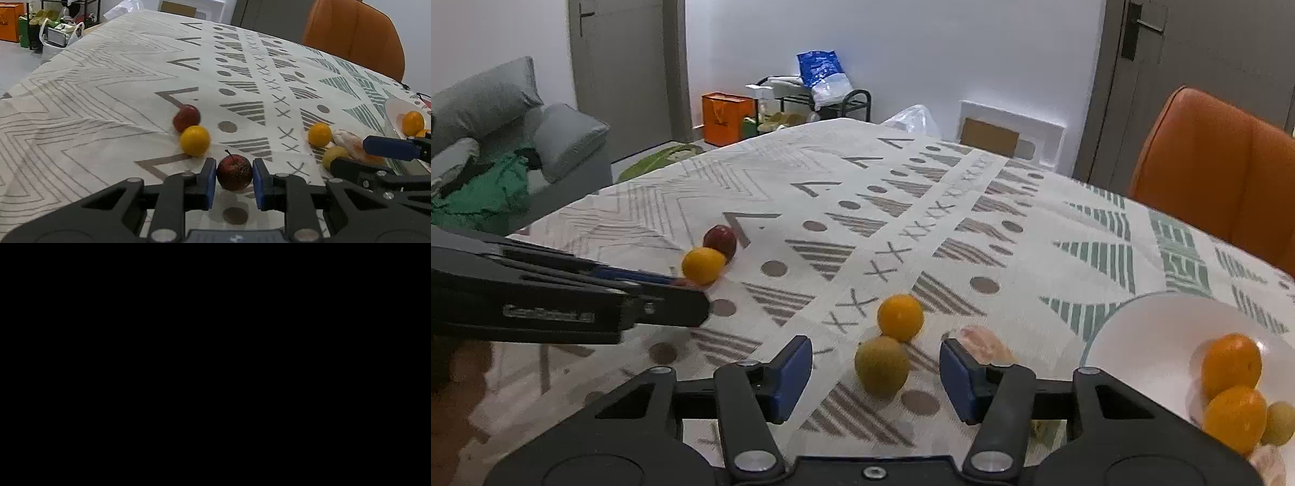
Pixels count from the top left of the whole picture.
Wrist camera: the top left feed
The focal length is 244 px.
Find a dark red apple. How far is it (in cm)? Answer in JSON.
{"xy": [234, 172], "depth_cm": 13.5}
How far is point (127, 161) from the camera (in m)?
0.162
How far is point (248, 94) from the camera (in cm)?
27.0
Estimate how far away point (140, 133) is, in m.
0.187
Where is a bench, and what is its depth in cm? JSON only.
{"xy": [75, 97], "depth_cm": 19.5}
